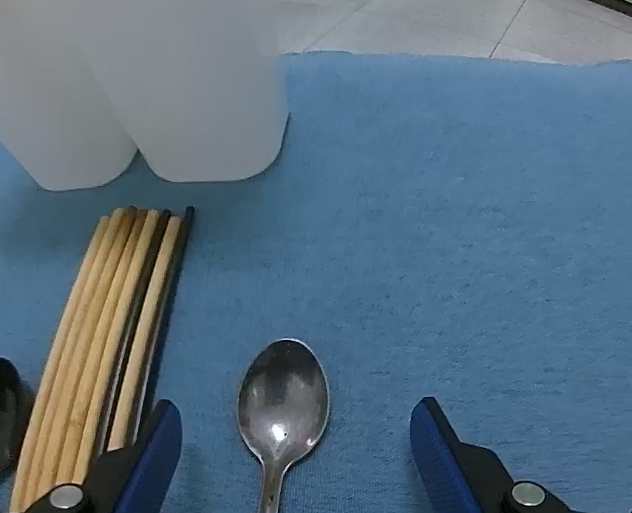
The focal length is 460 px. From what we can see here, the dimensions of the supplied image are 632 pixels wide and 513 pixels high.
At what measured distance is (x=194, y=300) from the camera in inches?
6.60

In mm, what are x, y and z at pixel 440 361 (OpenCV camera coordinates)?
(41, 34, 142)

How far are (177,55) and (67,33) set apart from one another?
46 millimetres

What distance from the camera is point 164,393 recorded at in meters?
0.147

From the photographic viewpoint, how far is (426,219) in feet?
0.578

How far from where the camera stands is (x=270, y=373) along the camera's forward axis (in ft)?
0.448

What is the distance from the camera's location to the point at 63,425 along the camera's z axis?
13.6 cm

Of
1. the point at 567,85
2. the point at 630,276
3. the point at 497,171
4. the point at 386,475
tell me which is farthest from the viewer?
the point at 567,85

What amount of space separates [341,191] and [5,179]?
21.8 cm

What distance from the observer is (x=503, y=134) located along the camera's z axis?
202mm

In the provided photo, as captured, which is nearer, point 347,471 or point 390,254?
point 347,471

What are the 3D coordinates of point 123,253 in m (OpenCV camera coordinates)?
(-0.081, -0.002, 0.179)

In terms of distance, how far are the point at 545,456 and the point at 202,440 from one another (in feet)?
0.361

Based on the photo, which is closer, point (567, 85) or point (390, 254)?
point (390, 254)

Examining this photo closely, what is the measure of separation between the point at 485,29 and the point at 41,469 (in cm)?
150.4

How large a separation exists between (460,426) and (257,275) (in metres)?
0.091

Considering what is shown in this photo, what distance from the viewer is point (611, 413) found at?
121 millimetres

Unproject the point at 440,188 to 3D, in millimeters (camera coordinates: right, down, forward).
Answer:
(52, -29, 185)

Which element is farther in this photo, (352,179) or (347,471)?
(352,179)

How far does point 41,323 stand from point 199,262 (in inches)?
3.07

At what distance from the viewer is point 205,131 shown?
0.174m

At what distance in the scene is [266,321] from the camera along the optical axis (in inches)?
6.24

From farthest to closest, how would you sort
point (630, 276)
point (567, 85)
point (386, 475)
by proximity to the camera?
point (567, 85) → point (630, 276) → point (386, 475)
